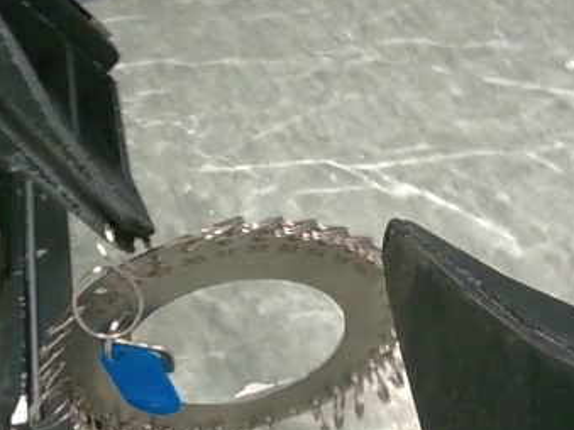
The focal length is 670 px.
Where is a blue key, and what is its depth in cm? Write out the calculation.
Pixel: (139, 368)
Edge pixels: (124, 342), (169, 413)
Size in the image = sqrt((169 - 124)^2 + (413 - 342)^2) = 84 px
Actual size ≈ 3.1 cm
Depth = focal length * actual size / size in the image = 670 * 3.1 / 84 = 24.7 cm
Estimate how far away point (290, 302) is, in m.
0.458
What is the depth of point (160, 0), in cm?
73.9
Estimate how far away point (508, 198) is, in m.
0.469
